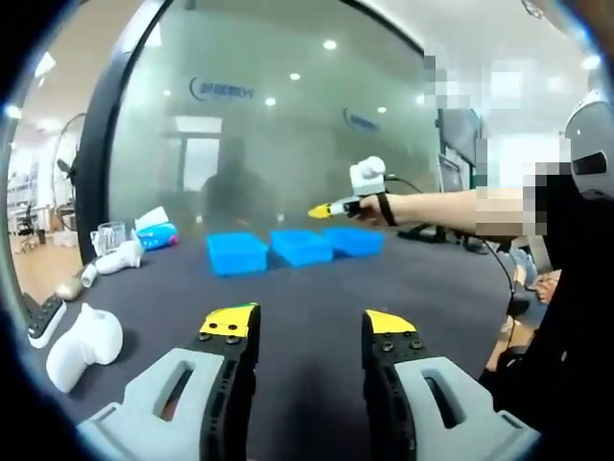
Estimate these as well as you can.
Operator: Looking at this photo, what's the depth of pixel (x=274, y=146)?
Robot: 69.2 centimetres
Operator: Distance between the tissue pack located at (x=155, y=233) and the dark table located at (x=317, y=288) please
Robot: 47.1 centimetres
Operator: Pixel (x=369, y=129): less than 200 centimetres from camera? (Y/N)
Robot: Y
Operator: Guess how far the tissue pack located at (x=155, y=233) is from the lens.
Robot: 45.0 centimetres
